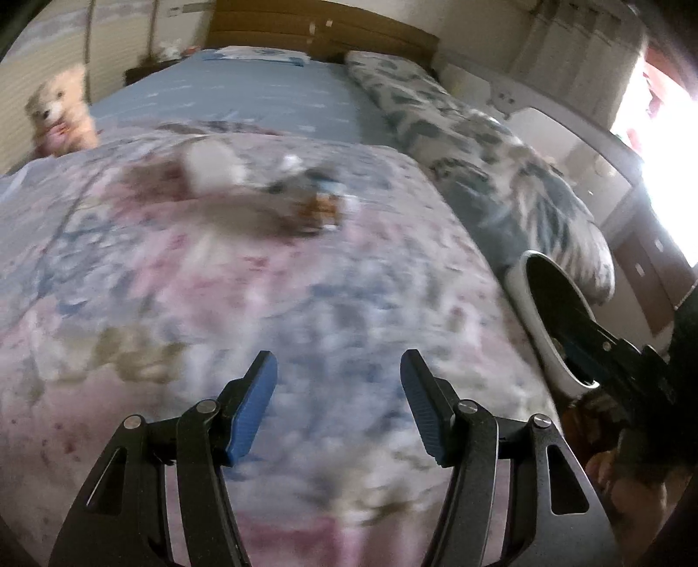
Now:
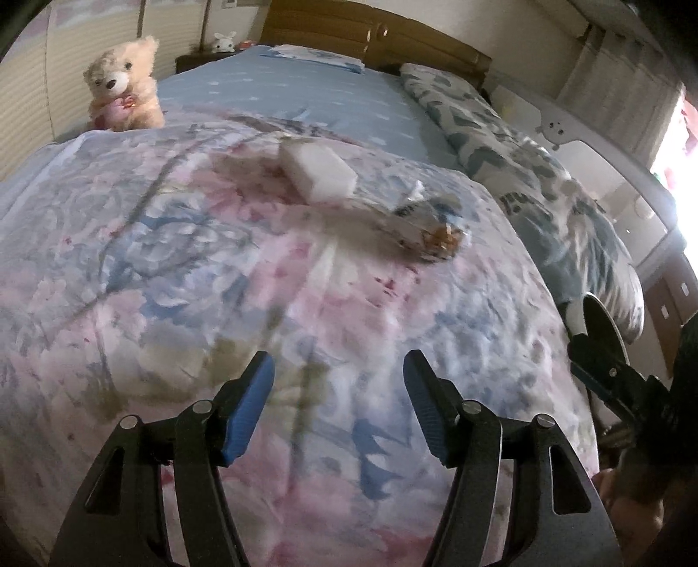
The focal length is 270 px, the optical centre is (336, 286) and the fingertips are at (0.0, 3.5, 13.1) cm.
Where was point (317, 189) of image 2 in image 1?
[201, 182]
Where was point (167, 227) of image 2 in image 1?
[80, 238]
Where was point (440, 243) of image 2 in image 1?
[311, 212]
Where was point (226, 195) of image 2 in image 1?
[128, 202]
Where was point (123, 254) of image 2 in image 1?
[48, 267]
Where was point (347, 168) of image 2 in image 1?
[233, 157]
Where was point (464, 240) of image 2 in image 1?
[345, 205]
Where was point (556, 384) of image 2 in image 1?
[487, 355]
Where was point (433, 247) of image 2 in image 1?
[306, 217]
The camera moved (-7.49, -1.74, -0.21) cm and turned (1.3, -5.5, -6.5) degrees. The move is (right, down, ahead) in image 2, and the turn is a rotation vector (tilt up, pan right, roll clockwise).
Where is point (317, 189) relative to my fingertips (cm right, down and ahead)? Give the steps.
In image 1: (201, 182)
Lens distortion: too large to triangulate
Depth by eye ≈ 22.2 cm
Right of the camera ≈ -1.6 cm
Down from the camera ≈ -8.4 cm
From the fingertips = (right, down, depth) - fingertips = (-1.6, -8.4, 22.2) - (0.0, 3.5, 13.1) = (-1.6, -11.9, 9.1) cm
Between the fingers? no
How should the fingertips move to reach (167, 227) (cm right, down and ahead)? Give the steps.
In image 1: (80, 238)
Lens distortion: too large to triangulate
Depth by eye ≈ 18.3 cm
Right of the camera ≈ -13.6 cm
Down from the camera ≈ -4.8 cm
From the fingertips = (right, down, depth) - fingertips = (-13.6, -4.8, 18.3) - (0.0, 3.5, 13.1) = (-13.6, -8.3, 5.2) cm
Between the fingers? no
